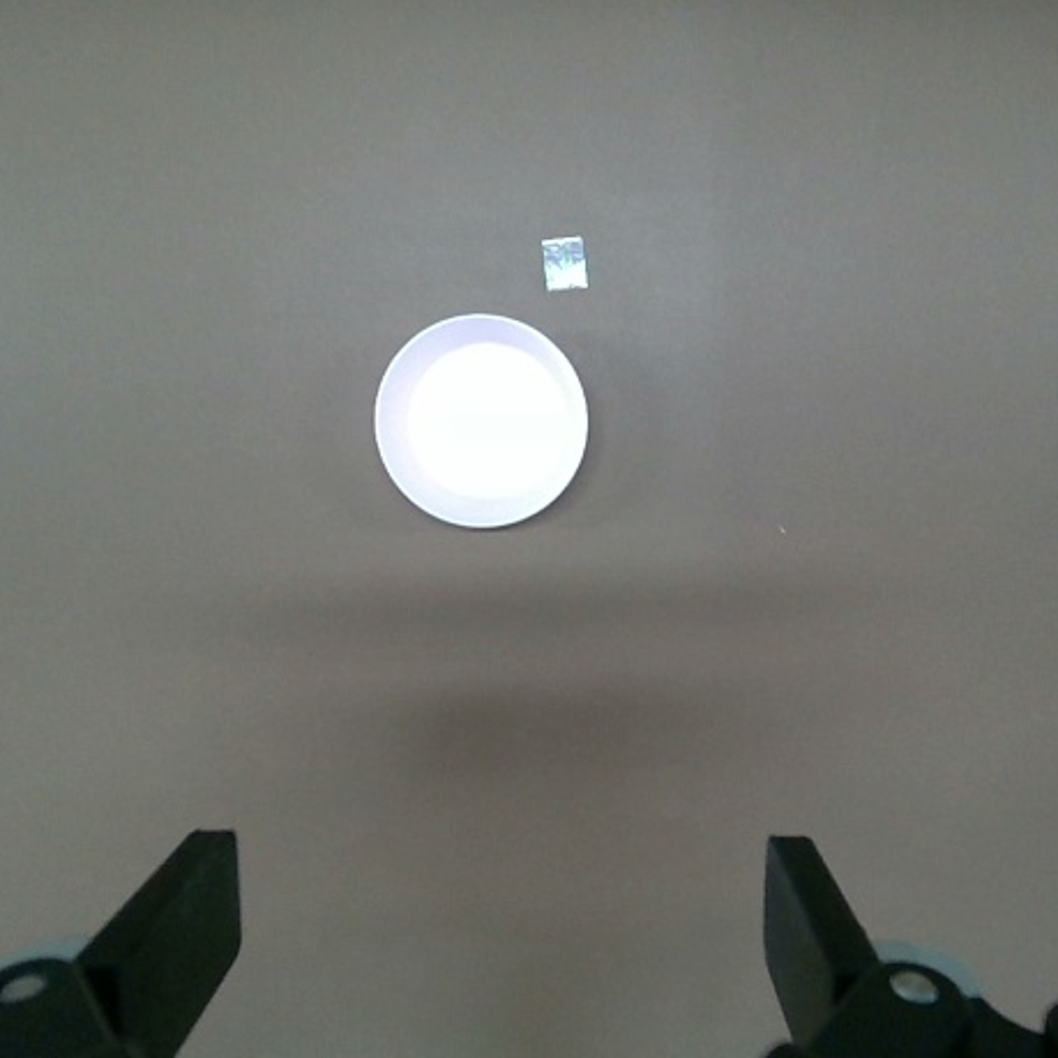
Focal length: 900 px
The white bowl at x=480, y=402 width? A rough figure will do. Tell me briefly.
About 12 cm, judging by the image.
